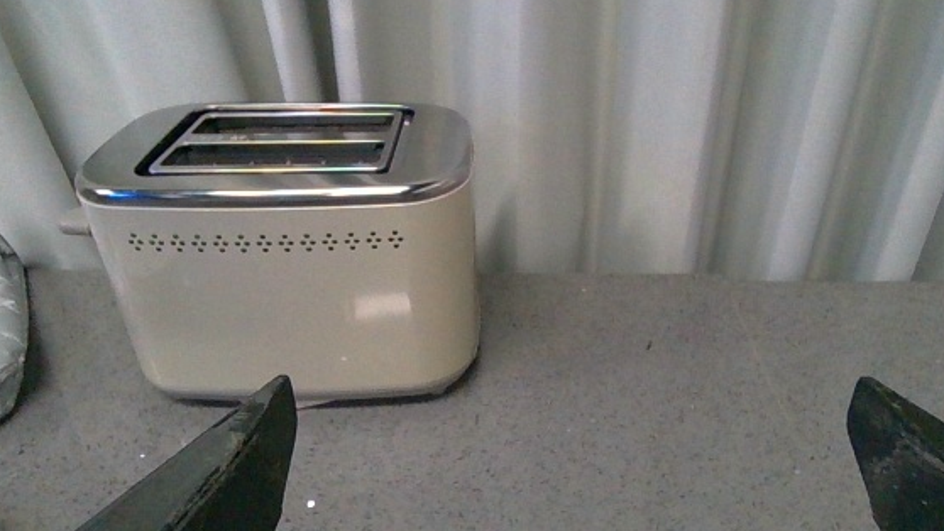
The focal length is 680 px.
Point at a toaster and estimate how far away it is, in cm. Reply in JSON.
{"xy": [290, 239], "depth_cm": 40.7}
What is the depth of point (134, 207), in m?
0.396
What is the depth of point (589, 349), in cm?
54.9
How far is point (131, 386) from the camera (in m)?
0.513
